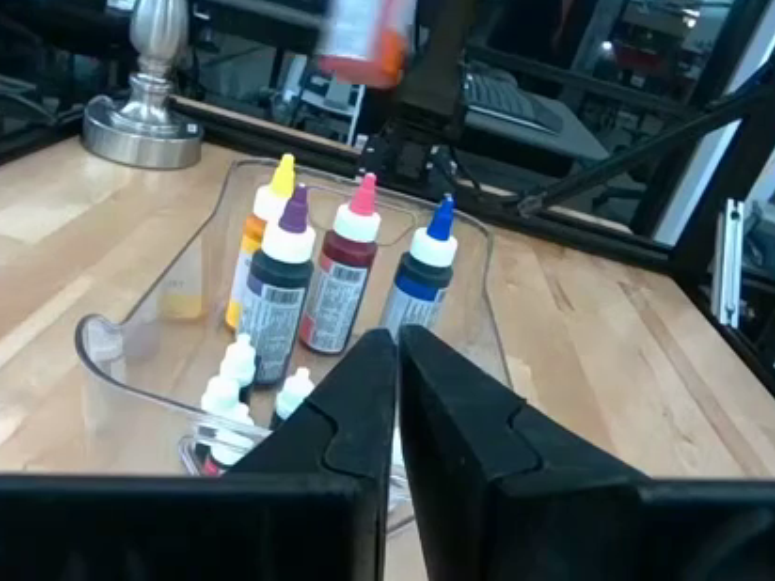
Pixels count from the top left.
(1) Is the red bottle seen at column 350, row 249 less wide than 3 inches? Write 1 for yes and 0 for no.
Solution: 1
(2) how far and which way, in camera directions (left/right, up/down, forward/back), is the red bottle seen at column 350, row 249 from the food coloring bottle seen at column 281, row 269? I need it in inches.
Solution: 1.5 inches to the right / 0.4 inches up / 1.7 inches forward
